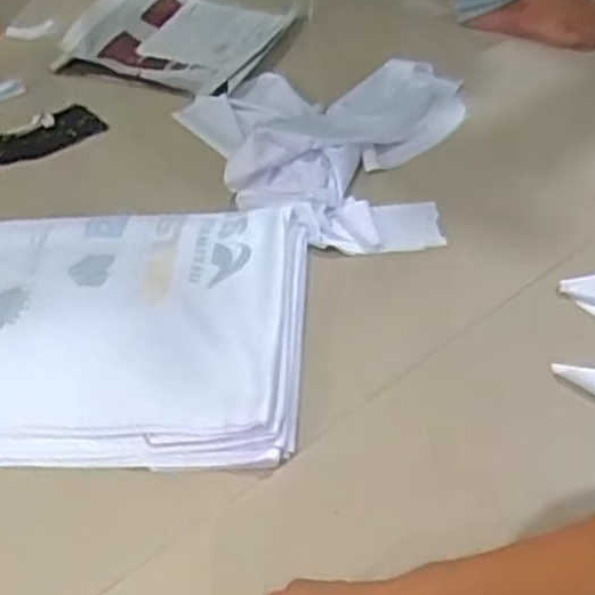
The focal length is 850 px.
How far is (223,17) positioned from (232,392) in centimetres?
71.9

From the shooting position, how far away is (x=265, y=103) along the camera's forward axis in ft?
3.489

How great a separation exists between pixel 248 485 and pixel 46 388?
0.205 m

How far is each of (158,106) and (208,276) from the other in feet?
1.335

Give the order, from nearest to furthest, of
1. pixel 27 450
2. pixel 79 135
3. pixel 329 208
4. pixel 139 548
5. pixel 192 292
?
pixel 139 548 < pixel 27 450 < pixel 192 292 < pixel 329 208 < pixel 79 135

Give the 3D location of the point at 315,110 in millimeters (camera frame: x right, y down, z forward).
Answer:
(23, -229, 1029)

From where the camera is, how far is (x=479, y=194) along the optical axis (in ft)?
3.020

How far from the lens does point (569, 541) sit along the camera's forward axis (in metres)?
0.433

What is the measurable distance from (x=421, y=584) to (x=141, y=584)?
0.244 m

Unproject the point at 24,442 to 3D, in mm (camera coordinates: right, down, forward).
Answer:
(-228, 121, 731)

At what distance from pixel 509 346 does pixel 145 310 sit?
0.335m

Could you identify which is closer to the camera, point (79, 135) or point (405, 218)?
point (405, 218)

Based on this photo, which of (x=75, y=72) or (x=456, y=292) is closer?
(x=456, y=292)

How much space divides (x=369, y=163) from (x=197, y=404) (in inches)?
15.15

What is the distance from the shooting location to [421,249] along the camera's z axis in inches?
34.30

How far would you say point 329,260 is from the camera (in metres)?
0.871

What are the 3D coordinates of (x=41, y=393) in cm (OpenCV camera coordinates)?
(-21.9, 8.1, 74.6)

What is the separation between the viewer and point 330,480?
2.173ft

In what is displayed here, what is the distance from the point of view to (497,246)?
2.898ft

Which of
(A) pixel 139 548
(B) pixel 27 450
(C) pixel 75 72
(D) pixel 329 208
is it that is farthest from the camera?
(C) pixel 75 72

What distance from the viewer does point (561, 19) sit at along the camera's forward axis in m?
1.155

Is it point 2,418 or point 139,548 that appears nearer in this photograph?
point 139,548

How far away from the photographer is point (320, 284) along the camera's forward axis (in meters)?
0.865
